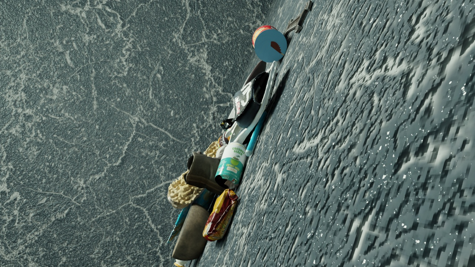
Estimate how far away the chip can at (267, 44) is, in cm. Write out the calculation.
Edges: (269, 25), (269, 62)
Actual size across the view ≈ 10.3 cm
Apparent size = 62 − 25 = 37 px
Focal length ≈ 340 px
Depth = focal length × actual size / apparent size = 340 × 10.3 / 37 = 94.6 cm
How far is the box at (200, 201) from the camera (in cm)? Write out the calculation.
Edges: (168, 236), (214, 195)
Actual size across the view ≈ 20.6 cm
Apparent size = √((214 − 168)² + (236 − 195)²) = 62 px
Depth = focal length × actual size / apparent size = 340 × 20.6 / 62 = 113.0 cm
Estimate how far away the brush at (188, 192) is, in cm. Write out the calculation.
Edges: (220, 146), (167, 199)
Actual size across the view ≈ 22.7 cm
Apparent size = √((220 − 167)² + (199 − 146)²) = 75 px
Depth = focal length × actual size / apparent size = 340 × 22.7 / 75 = 102.9 cm
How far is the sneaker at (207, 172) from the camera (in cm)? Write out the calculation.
Edges: (184, 175), (227, 188)
Actual size across the view ≈ 11.7 cm
Apparent size = √((227 − 184)² + (188 − 175)²) = 45 px
Depth = focal length × actual size / apparent size = 340 × 11.7 / 45 = 88.4 cm
